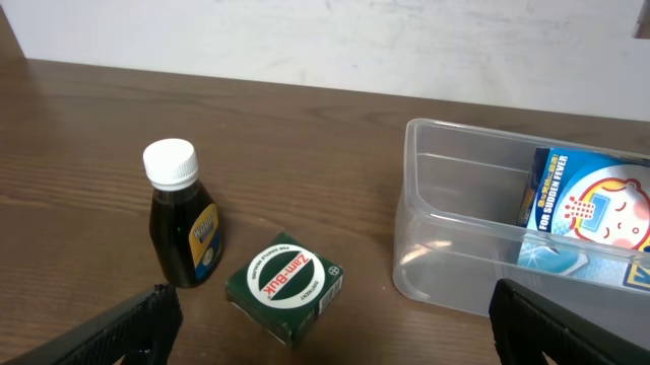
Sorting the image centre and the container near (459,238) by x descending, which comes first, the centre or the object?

the object

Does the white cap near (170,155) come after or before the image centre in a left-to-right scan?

before

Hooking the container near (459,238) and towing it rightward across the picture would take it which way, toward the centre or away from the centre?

away from the centre

